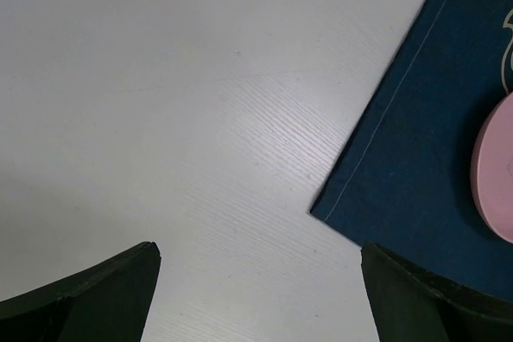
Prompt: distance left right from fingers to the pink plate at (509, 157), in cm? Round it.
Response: 30 cm right to line up with the pink plate at (509, 157).

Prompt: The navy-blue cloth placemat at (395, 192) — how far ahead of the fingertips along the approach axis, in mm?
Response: Around 174 mm forward.

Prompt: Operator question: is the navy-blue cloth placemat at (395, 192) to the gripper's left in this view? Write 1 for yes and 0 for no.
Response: 0

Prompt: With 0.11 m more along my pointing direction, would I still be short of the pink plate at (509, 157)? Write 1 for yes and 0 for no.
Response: 1

